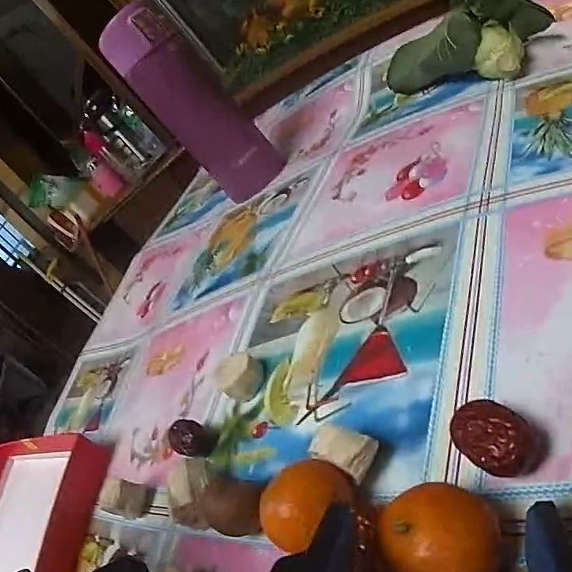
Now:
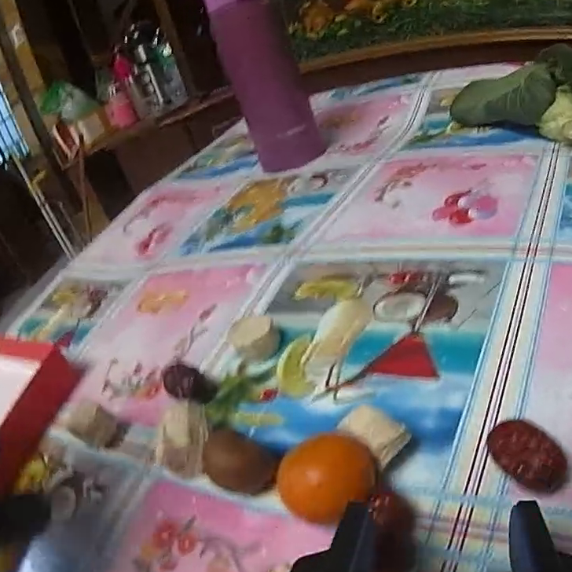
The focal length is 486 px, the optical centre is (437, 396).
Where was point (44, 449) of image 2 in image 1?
[94, 530]
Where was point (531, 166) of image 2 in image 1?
[477, 113]
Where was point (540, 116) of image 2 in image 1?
[473, 59]
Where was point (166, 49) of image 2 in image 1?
[127, 111]
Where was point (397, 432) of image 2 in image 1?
[360, 445]
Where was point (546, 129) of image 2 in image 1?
[484, 69]
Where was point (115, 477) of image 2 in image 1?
[152, 542]
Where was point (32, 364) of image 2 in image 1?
[65, 454]
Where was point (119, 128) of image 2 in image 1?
[110, 197]
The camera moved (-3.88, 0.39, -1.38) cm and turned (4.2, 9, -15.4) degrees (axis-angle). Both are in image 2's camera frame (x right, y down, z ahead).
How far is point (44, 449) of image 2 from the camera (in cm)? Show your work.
Match in image 1: (94, 530)
Lens distortion: too large to triangulate
Depth ≈ 21.3 cm
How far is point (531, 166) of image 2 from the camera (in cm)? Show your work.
Match in image 1: (477, 113)
Lens distortion: too large to triangulate
Depth ≈ 30.9 cm
